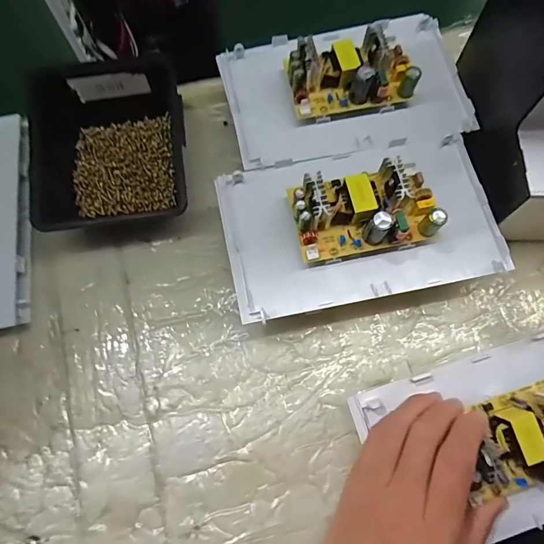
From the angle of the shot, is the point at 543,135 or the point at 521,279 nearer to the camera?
the point at 543,135

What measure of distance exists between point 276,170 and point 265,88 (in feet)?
0.267

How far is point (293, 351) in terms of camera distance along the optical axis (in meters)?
0.309

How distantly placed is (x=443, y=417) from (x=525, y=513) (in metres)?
0.112

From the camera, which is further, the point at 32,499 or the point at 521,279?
the point at 521,279

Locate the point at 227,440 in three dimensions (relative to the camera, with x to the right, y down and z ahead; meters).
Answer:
(-0.033, 0.123, 0.287)

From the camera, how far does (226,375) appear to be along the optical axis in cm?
30.4

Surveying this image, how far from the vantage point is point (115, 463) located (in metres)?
0.287

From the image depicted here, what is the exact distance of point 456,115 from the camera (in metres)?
0.333

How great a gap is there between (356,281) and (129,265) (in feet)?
0.628

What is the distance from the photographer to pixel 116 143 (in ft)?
1.184

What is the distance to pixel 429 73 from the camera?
347 mm

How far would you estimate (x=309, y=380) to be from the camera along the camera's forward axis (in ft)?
0.991

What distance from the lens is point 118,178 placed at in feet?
1.138

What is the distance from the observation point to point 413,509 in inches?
8.66

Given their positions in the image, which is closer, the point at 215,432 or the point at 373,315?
the point at 215,432

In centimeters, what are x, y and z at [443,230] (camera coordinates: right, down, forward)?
(12.9, -3.1, 29.5)

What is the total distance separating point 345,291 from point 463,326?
10.9 centimetres

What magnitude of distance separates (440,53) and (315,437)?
1.124ft

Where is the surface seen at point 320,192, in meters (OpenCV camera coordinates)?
(0.033, -0.054, 0.267)

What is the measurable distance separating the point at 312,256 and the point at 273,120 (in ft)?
0.425
